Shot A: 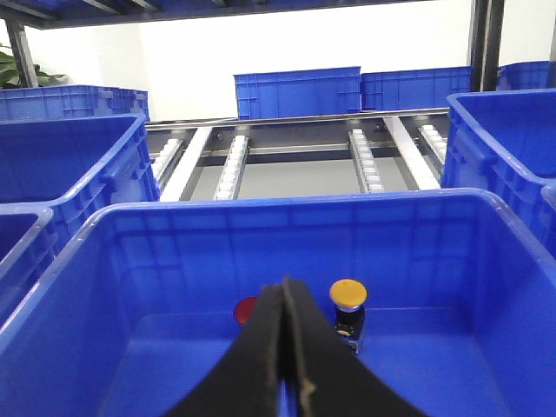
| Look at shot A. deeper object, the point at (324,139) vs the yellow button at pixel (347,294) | The point at (324,139) |
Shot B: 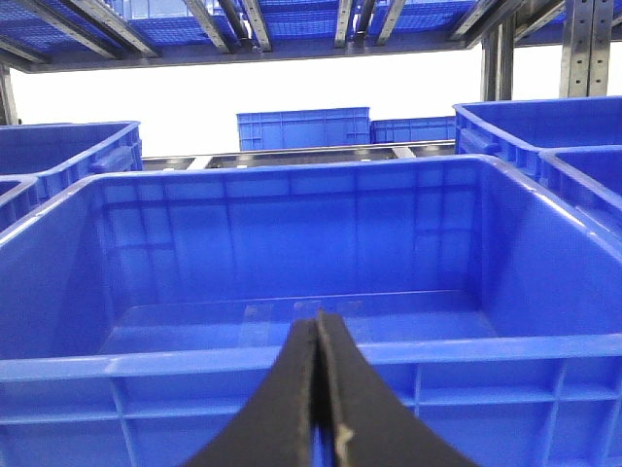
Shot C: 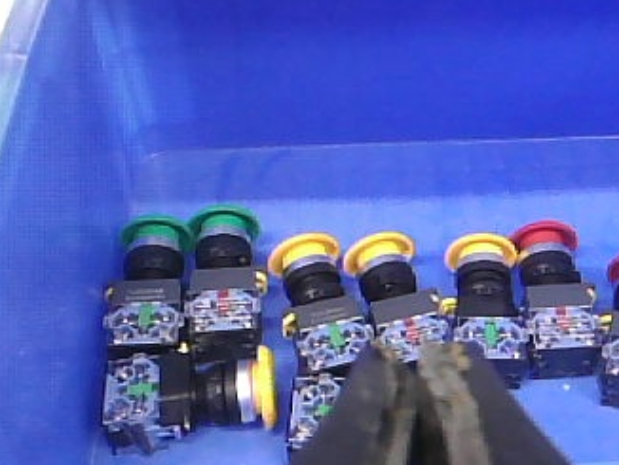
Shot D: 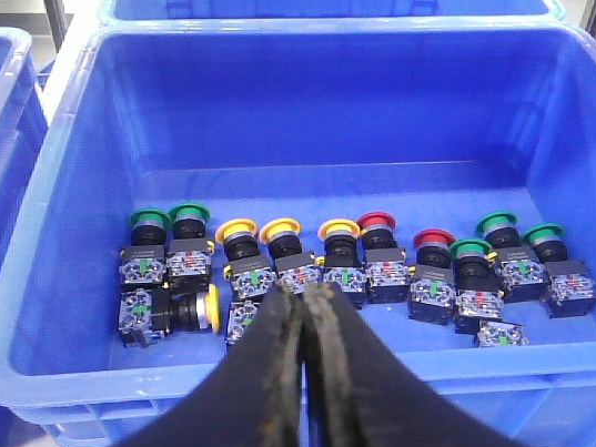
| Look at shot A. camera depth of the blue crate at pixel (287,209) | 17.9 inches |
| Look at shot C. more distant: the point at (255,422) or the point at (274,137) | The point at (274,137) |
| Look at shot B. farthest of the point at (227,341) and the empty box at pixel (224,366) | The point at (227,341) |
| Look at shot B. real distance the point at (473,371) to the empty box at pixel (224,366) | 4.4 inches |
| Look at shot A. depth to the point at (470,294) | 18.9 inches |
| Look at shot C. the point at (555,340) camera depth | 17.3 inches |
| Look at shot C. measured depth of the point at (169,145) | 22.2 inches |
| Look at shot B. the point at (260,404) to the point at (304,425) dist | 0.4 inches |
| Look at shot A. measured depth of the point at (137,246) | 19.2 inches |
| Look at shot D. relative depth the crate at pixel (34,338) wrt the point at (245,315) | -5.1 inches |
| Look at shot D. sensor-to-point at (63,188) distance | 13.5 inches |
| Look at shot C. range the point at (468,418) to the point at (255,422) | 14.2 inches |
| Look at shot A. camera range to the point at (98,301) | 17.4 inches |
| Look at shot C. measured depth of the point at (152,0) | 19.2 inches |
